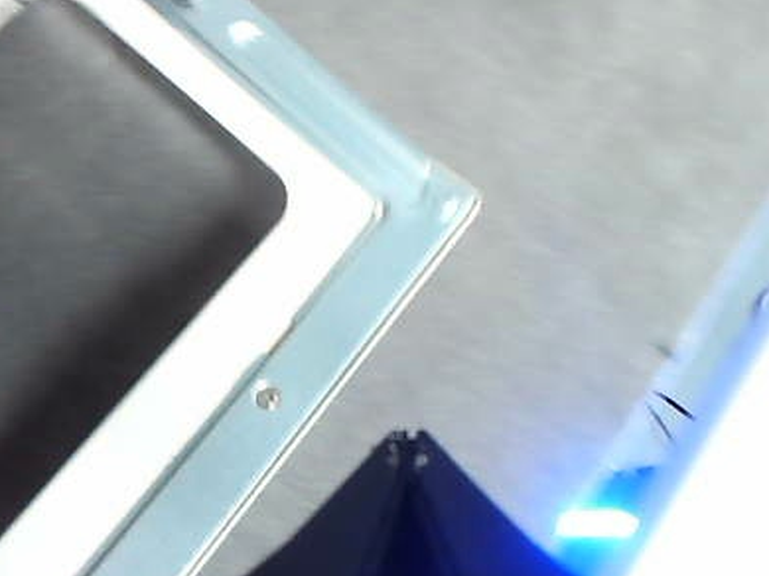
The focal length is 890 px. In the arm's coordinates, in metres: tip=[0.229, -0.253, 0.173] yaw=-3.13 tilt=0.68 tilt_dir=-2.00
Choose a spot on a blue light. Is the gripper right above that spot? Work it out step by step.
Blue light: at (582, 521)
Spot straight below the gripper: (261, 501)
Gap right in the image ≈ 0.124 m
Gap up in the image ≈ -0.007 m
Image right, in the arm's axes = (cos(yaw), sin(yaw)) = (cos(-3.13), sin(-3.13)) = (-1.000, -0.012)
Image up, in the arm's axes = (-sin(yaw), cos(yaw)) = (0.012, -1.000)
Move = gap right × image right + gap up × image up = 0.124 × (-1.000, -0.012) + (-0.007) × (0.012, -1.000) = (-0.124, 0.006) m
Target = tip + move = (0.229, -0.253) + (-0.124, 0.006) = (0.105, -0.247) m
Length of the move = √((-0.124)² + 0.006²) = 0.124 m
Lined up (within 0.02 m)? 0.124 ≥ 0.02, so no
